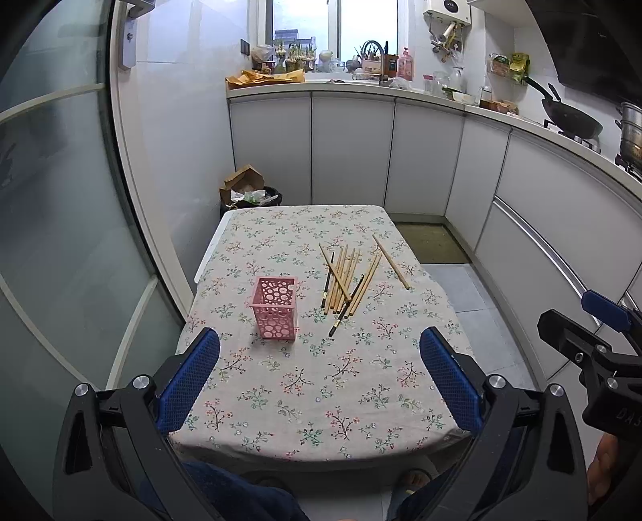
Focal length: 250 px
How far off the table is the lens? The camera is at 40.5 cm.
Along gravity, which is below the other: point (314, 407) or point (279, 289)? It's point (314, 407).
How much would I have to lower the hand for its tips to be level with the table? The drop is 29.6 cm.
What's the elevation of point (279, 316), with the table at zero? It's 6.6 cm up.
